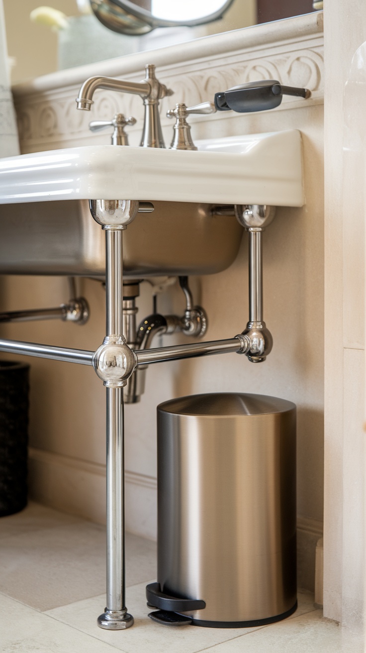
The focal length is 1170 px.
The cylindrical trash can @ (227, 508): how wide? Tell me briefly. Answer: That'd be about 0.17 metres.
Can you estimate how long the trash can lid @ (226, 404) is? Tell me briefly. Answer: Around 0.17 metres, longest side.
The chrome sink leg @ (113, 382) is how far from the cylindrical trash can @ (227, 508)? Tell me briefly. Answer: About 0.22 metres.
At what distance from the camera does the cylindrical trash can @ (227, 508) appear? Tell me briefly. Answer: It's about 1.44 metres away.
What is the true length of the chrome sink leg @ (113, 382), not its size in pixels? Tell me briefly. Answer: Approximately 0.51 metres.
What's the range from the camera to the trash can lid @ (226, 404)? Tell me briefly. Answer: Depth: 1.48 metres.
